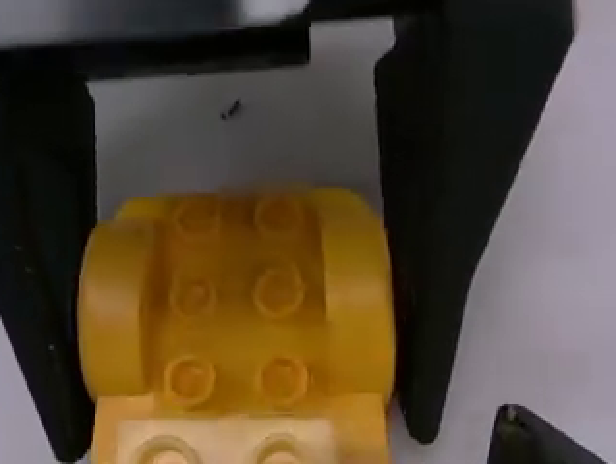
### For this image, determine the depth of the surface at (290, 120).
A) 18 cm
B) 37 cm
A

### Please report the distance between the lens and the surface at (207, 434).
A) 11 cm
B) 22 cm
A

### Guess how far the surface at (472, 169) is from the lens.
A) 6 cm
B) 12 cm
B

